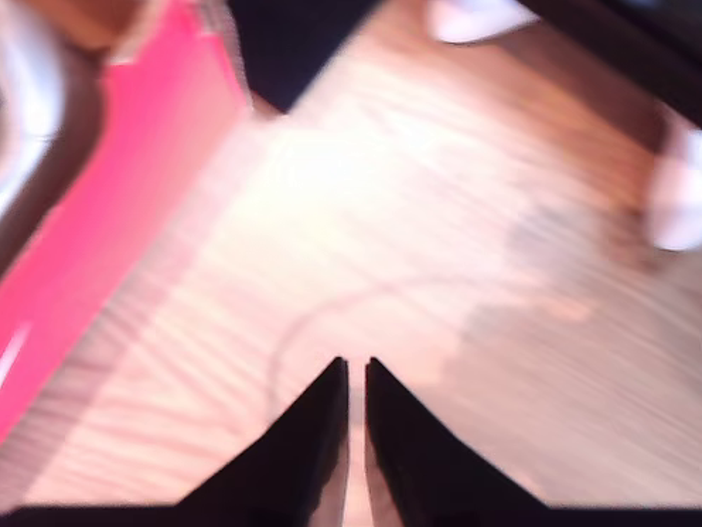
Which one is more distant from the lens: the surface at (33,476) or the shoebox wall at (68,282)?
The surface at (33,476).
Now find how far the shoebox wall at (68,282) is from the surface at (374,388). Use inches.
5.6 inches.
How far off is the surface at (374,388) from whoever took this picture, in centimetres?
11.5 centimetres.
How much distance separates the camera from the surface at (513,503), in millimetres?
79 millimetres.
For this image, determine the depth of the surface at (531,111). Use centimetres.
29.1 centimetres.
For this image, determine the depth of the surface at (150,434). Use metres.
0.259 metres.
